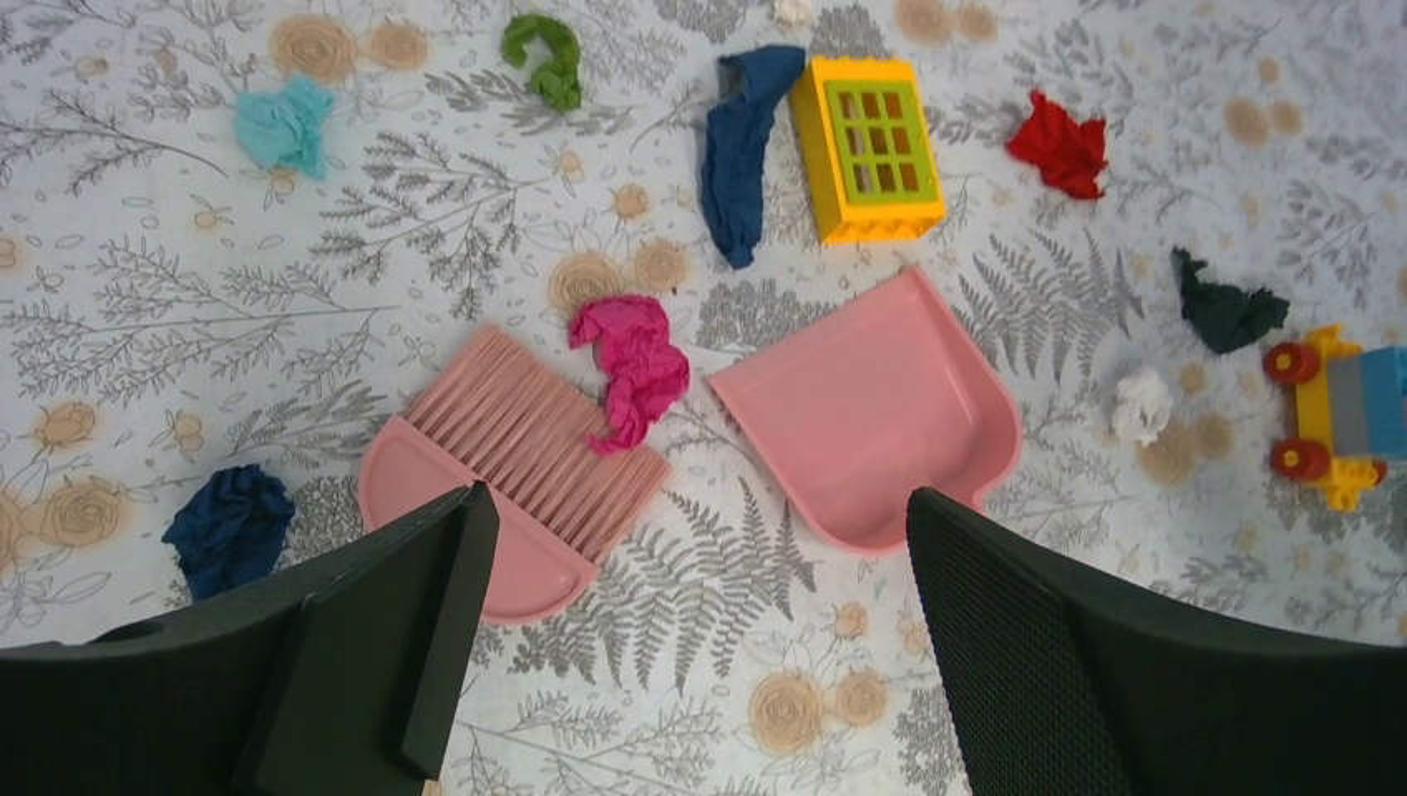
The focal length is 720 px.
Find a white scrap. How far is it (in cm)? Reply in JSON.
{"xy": [1140, 390], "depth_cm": 43.0}
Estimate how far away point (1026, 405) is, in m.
0.425
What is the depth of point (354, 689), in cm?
9.1
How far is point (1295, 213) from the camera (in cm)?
51.0
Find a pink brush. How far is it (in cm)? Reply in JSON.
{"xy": [500, 423], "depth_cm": 34.1}
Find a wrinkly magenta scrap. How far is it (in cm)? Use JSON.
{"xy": [623, 322], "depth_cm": 35.0}
